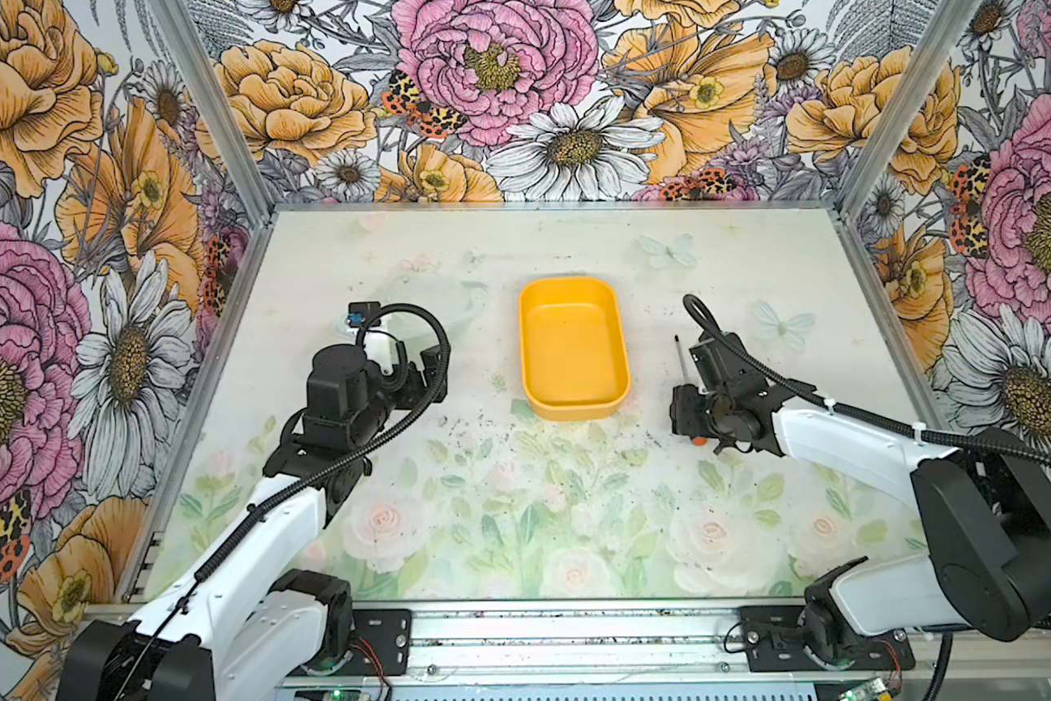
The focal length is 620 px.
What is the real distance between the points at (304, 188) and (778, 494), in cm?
101.4
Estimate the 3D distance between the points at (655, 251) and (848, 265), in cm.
36.3
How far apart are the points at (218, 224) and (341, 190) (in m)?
0.24
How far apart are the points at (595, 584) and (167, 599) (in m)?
0.53
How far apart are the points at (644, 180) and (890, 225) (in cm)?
46.2
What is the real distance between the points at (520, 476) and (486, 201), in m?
0.58
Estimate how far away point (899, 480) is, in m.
0.51
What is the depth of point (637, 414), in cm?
95.7
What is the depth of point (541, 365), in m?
0.99
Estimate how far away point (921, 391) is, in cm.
103.2
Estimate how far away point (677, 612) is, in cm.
79.0
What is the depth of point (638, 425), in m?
0.94
